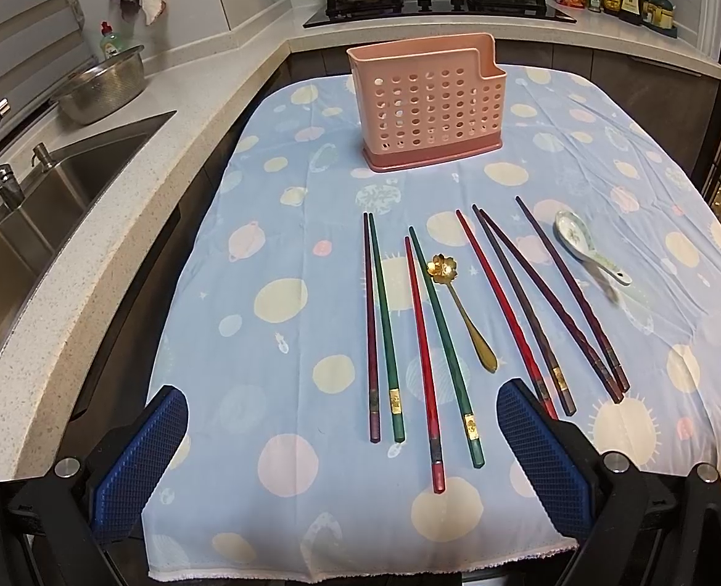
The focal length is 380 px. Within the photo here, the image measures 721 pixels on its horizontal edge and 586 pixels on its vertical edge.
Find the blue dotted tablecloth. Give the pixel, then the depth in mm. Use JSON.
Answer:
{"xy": [277, 342], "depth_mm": 316}

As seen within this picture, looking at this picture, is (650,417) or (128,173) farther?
(128,173)

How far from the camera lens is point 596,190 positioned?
0.383 m

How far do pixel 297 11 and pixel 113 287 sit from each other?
1231 mm

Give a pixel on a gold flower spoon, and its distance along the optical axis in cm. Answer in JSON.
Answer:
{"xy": [459, 308], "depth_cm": 31.6}

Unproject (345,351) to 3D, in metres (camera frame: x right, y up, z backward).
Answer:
(-0.012, -0.047, -0.303)

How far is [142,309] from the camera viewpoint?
1.220 ft

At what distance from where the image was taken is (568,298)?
305mm

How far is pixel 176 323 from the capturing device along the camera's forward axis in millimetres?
343

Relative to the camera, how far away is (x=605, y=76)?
2.407ft

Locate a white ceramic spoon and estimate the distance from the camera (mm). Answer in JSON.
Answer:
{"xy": [585, 247], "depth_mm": 330}

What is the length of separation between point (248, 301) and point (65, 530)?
0.311 meters

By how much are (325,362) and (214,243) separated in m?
0.203

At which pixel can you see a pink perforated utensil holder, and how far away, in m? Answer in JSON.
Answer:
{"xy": [428, 111], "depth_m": 0.392}

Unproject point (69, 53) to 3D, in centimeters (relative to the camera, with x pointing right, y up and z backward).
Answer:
(-82.0, 67.1, -67.2)

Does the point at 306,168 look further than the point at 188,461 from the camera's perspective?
Yes

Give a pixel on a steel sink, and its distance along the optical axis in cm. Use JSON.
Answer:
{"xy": [24, 250], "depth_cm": 55.4}

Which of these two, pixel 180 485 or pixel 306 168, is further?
pixel 306 168

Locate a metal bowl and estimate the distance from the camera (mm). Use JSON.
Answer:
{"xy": [107, 86], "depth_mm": 629}

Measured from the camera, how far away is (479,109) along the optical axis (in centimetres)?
40.5

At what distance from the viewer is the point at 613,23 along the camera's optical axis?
0.752 meters

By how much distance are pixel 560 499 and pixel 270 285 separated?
1.051 ft

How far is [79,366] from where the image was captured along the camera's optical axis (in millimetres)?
278
